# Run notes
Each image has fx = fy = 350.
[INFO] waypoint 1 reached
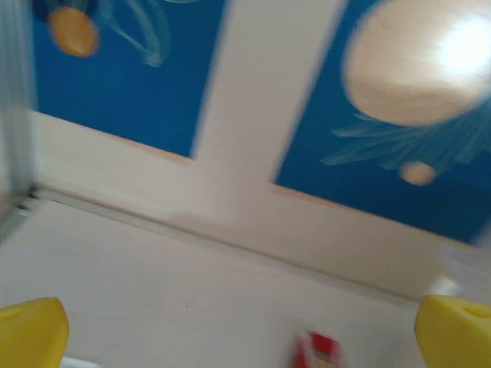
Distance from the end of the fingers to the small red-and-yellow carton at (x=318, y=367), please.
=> approx. 35.0 centimetres
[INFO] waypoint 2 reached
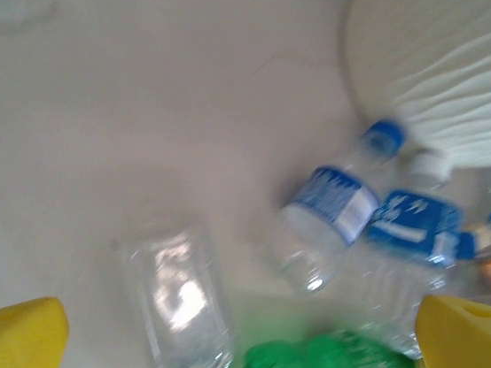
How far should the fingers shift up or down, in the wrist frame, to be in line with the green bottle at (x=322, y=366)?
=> 13.5 centimetres down
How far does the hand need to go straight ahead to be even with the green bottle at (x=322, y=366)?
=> approx. 8.5 centimetres
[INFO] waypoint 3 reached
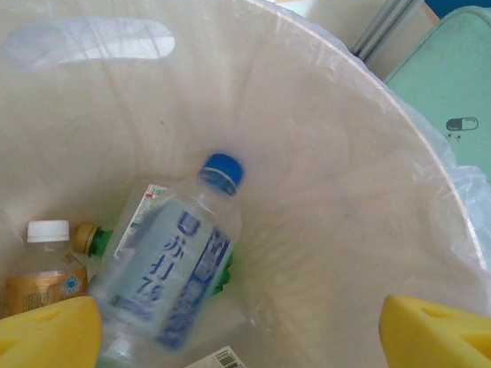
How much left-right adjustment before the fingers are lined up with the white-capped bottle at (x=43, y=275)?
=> 14.6 centimetres left
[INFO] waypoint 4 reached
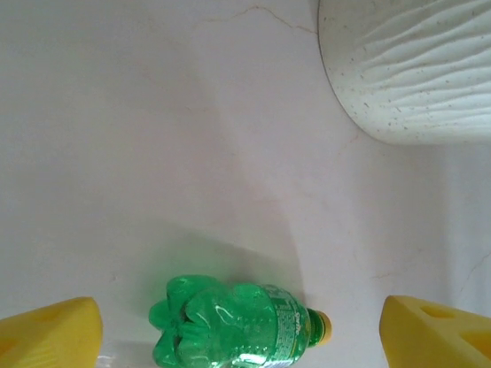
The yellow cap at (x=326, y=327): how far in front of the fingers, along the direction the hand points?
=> approx. 14.6 centimetres
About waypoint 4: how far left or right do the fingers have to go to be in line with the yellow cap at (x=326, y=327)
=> 7.6 centimetres right
